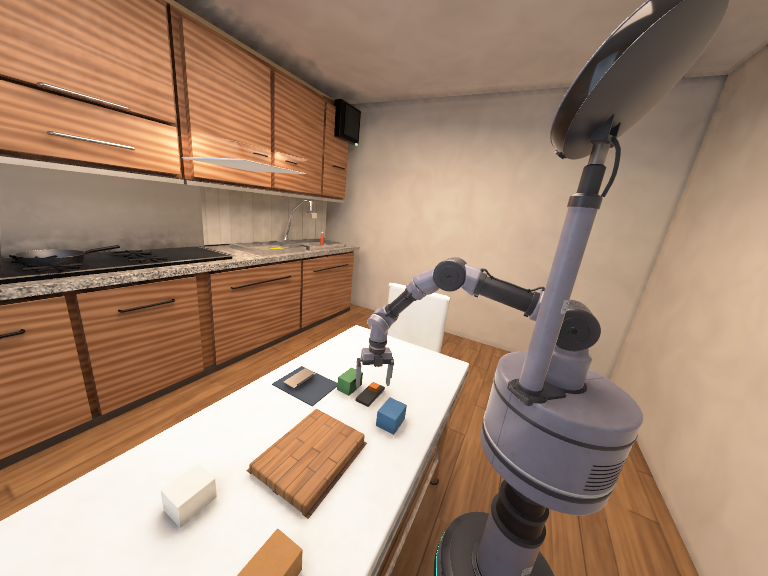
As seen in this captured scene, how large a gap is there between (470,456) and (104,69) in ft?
10.169

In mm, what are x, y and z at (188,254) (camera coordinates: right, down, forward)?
(-1514, -259, 2131)

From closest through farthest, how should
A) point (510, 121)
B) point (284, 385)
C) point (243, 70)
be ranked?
point (284, 385) < point (243, 70) < point (510, 121)

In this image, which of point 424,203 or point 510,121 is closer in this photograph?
point 510,121

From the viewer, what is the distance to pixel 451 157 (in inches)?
123.21

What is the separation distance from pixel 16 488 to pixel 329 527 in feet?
5.879

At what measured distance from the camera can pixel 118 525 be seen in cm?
58.6

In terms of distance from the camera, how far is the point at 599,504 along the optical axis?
26.52 inches

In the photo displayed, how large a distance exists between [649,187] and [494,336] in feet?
6.488

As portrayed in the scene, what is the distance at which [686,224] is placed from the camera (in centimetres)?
212.9

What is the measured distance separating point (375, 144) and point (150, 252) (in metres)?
2.716

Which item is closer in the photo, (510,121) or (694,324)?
(694,324)

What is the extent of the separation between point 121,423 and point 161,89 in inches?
83.07

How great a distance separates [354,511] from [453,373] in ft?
2.485

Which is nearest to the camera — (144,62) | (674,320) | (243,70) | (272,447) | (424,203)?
(272,447)

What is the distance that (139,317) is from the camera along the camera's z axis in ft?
5.674

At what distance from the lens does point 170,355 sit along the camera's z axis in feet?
6.370

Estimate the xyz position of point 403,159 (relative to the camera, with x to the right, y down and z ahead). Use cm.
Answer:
(24.1, -158.7, 339.8)

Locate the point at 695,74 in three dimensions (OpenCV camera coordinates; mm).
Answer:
(2409, -1651, 2128)

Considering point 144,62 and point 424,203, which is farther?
point 424,203

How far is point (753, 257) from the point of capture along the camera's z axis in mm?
1415

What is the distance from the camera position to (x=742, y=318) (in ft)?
4.549

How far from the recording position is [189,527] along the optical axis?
59.6 cm
